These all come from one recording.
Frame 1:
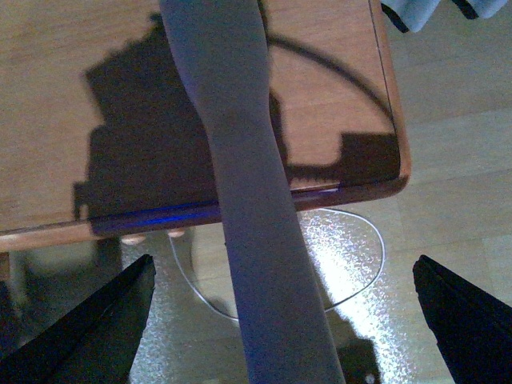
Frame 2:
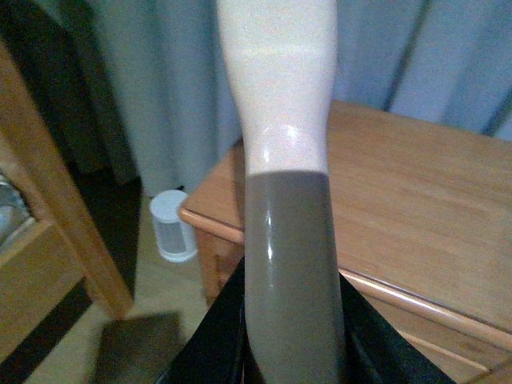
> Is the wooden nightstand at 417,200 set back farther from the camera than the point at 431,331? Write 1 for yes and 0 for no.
1
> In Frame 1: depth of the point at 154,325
68.9 cm
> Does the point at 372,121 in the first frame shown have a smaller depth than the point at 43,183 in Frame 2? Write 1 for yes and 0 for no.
1
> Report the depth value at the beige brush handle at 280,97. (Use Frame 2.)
8.7 cm
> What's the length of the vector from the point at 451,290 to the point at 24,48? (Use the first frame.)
25.4 cm
